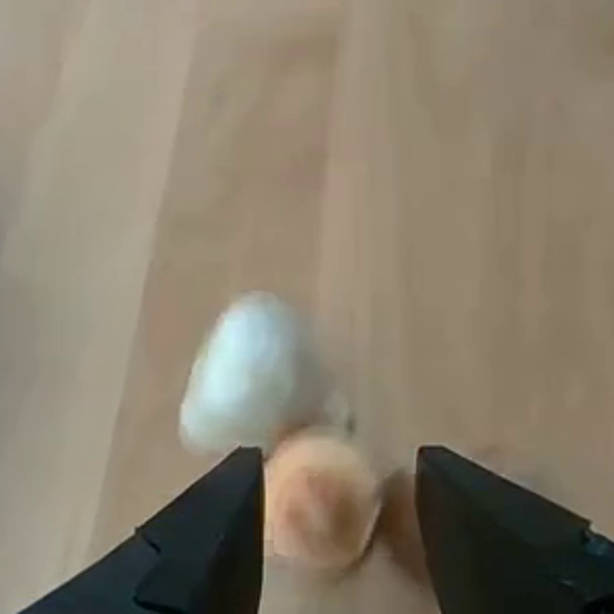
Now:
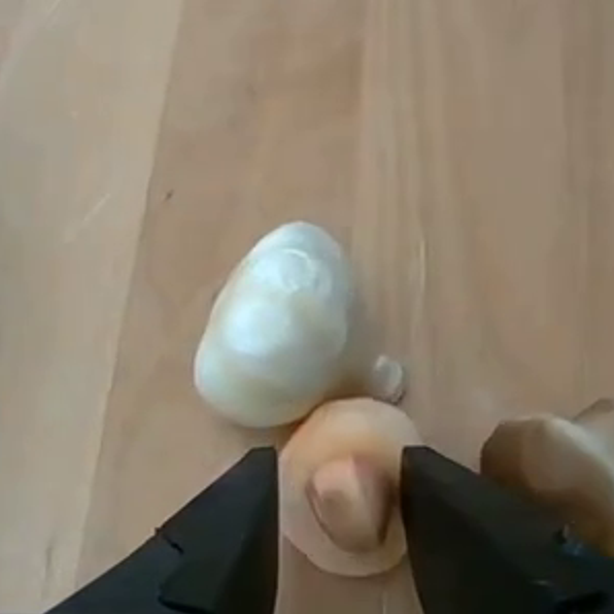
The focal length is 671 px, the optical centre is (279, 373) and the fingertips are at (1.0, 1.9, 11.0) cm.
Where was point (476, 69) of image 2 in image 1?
[420, 166]
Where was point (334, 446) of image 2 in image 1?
[295, 467]
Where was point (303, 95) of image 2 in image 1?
[278, 187]
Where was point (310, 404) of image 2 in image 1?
[269, 439]
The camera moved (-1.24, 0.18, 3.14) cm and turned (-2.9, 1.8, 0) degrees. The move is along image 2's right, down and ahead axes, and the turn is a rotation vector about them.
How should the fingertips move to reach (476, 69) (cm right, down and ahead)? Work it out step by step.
In image 1: (420, 166)
Lens distortion: small
Corrected for the turn = (420, 166) rotated by (2.9, -1.8, 0) degrees = (400, 130)
Shift in x = 400 - 476 = -76 px
Pixels from centre = 400 - 279 = 121 px
Depth = (focal length × move right - pixels from centre × move ahead) / shift = (671 × (-1.24) - 121 × 3.14) / (-76) = (-832.04 - 379.94) / (-76) = -1211.98 / (-76) = 15.9 cm
Right of the camera = (x - centre x) × depth / focal length = (476 - 279) × 15.9 / 671 = 4.7 cm
Down from the camera = (y - centre y) × depth / focal length = (69 - 373) × 15.9 / 671 = -7.2 cm
Offset = (right, down, depth) - fingertips = (4.7, -7.2, 15.9) - (1.0, 1.9, 11.0) = (3.7, -9.1, 4.9) cm
Between the fingers? no
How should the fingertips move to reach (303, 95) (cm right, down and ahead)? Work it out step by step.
In image 1: (278, 187)
Lens distortion: small
Corrected for the turn = (278, 187) rotated by (2.9, -1.8, 0) degrees = (257, 150)
Shift in y = 150 - 95 = 55 px
Pixels from centre = 150 - 373 = -223 px
Depth = (focal length × move down - pixels from centre × move ahead) / shift = (671 × 0.18 - (-223) × 3.14) / 55 = (120.78 - (-700.22)) / 55 = 821 / 55 = 14.9 cm
Right of the camera = (x - centre x) × depth / focal length = (303 - 279) × 14.9 / 671 = 0.5 cm
Down from the camera = (y - centre y) × depth / focal length = (95 - 373) × 14.9 / 671 = -6.2 cm
Offset = (right, down, depth) - fingertips = (0.5, -6.2, 14.9) - (1.0, 1.9, 11.0) = (-0.5, -8.1, 3.9) cm
Between the fingers? no
